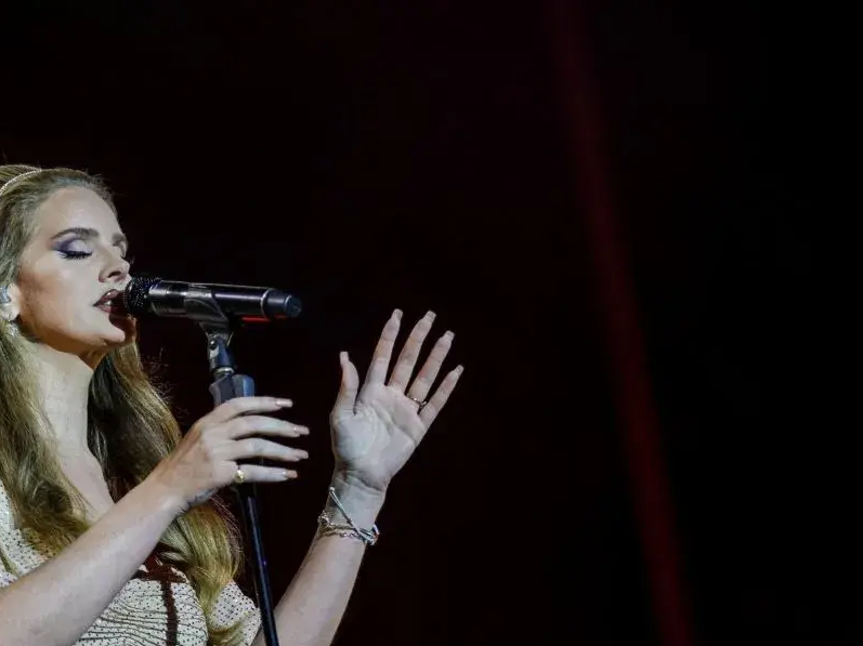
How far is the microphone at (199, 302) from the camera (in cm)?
358.4
